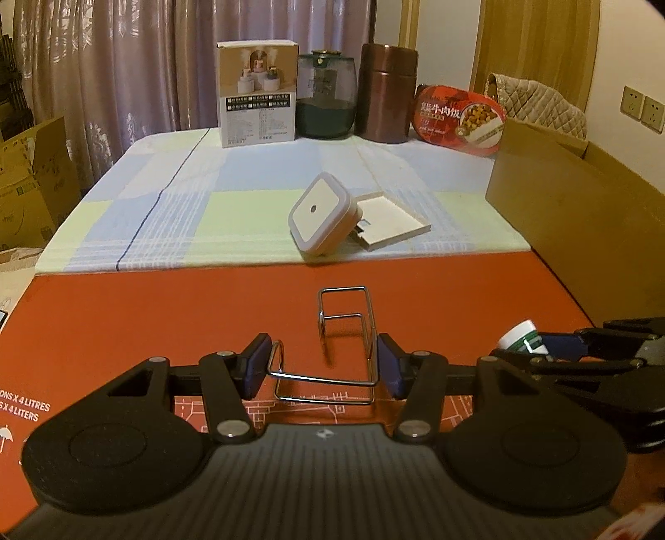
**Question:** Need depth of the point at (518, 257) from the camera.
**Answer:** 30.5 cm

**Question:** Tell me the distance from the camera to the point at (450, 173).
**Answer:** 46.5 cm

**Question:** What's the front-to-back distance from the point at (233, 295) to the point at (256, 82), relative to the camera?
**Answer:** 19.2 cm

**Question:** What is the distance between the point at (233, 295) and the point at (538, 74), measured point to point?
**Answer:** 89.7 cm

